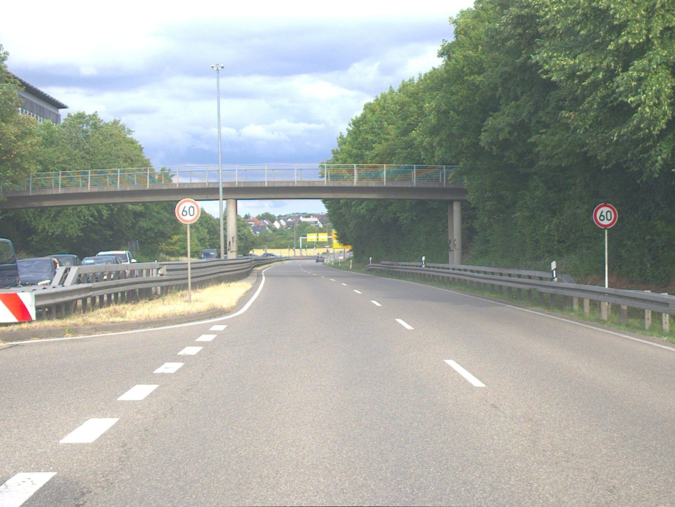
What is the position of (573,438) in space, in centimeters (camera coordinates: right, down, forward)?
(188, 147, 1156)

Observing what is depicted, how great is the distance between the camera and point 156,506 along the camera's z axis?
8462mm

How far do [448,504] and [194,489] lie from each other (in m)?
1.61

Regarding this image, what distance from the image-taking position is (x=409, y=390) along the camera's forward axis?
1531 centimetres

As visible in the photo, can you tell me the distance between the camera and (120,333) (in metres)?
24.0

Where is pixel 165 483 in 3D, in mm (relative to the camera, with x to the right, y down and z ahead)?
(-1104, 1466, 9279)

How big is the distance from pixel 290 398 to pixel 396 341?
29.6ft

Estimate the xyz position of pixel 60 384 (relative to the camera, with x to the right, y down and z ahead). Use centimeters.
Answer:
(-302, 142, 1574)

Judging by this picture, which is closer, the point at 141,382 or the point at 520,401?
the point at 520,401

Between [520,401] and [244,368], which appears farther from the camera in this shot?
[244,368]

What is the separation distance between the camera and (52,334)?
23.3 meters

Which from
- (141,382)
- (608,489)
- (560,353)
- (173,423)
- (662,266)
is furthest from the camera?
(662,266)

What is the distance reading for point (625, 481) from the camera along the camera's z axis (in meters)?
9.46

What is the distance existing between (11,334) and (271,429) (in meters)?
11.1

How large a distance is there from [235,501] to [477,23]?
62.8 meters

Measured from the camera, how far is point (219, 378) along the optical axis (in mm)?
16719

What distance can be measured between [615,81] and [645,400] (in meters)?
14.8

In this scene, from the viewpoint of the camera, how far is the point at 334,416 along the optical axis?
12911 mm

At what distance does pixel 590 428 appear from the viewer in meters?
12.2

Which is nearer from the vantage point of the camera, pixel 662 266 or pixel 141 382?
pixel 141 382

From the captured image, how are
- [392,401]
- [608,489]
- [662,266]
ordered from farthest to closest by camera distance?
[662,266] > [392,401] > [608,489]

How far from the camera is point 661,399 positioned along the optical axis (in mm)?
14674

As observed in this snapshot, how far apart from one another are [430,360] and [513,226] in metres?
58.0
